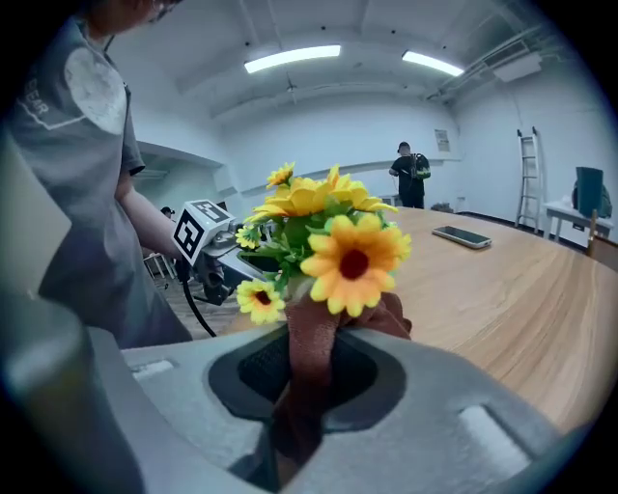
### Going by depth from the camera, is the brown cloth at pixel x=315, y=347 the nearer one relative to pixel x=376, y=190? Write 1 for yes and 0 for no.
1

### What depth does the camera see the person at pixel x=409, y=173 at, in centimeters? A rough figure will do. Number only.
200

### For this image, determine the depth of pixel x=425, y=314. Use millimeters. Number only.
148

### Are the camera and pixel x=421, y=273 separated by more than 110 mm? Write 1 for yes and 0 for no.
1

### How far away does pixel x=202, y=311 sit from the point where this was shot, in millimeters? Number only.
1667

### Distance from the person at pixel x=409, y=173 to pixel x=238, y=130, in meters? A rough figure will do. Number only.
3.50

